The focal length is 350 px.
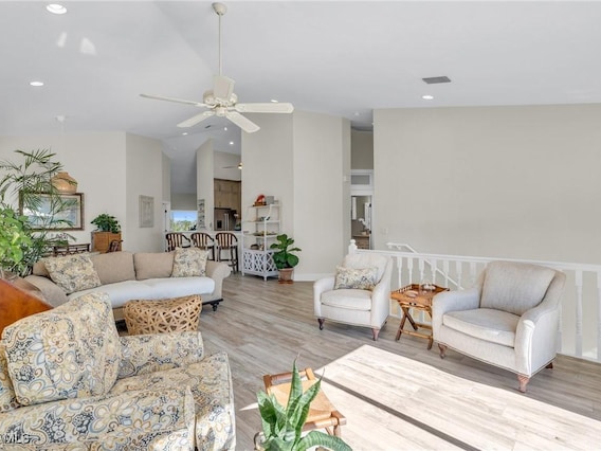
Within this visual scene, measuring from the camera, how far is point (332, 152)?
7391mm

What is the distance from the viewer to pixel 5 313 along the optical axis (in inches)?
85.1

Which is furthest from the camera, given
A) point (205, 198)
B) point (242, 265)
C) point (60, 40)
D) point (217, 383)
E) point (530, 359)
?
point (205, 198)

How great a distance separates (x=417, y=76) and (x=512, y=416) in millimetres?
4114

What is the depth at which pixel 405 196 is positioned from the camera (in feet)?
20.5

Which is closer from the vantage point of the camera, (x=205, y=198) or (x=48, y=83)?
(x=48, y=83)

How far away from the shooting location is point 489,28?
3.48 metres

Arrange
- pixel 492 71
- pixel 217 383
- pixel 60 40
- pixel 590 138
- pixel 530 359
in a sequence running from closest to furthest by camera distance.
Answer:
pixel 217 383 → pixel 530 359 → pixel 60 40 → pixel 492 71 → pixel 590 138

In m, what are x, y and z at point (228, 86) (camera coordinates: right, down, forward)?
(-0.69, -1.31, 3.26)

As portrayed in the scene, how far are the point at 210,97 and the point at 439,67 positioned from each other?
2.97 metres

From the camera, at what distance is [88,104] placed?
19.1 ft

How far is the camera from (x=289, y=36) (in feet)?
12.6

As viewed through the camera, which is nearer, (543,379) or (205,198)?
(543,379)

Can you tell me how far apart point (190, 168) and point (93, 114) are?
589 cm

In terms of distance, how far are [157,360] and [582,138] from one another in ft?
21.0

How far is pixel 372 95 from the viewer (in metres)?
5.71

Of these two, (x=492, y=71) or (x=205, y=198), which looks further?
(x=205, y=198)

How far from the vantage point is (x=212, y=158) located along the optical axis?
33.8 ft

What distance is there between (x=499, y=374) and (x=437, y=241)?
3.29m

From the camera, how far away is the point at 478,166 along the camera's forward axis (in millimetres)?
5797

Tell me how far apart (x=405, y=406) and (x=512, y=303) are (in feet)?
4.97

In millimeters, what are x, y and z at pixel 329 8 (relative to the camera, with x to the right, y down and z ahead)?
(277, -2069, 3311)

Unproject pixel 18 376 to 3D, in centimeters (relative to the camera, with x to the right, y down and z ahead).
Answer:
(-108, 58, 130)
